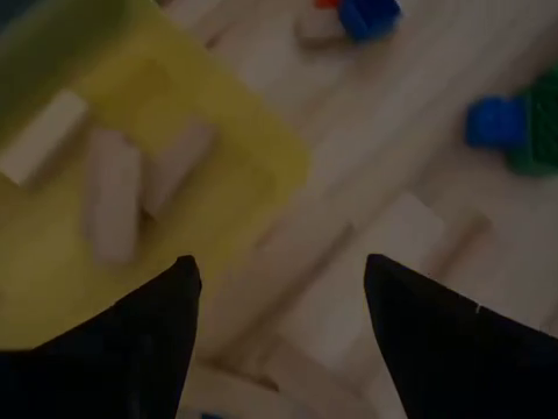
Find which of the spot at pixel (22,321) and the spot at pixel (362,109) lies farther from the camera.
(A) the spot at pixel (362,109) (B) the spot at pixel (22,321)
A
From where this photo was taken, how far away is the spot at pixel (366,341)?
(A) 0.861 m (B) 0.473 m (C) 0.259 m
C
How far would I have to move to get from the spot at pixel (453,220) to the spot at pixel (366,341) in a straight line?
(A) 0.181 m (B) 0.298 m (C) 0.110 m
C
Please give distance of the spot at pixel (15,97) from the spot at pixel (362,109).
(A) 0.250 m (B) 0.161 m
A
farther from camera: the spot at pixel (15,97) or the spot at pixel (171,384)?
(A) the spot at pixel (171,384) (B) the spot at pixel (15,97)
B
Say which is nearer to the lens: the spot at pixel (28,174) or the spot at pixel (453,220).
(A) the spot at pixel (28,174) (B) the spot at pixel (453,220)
A
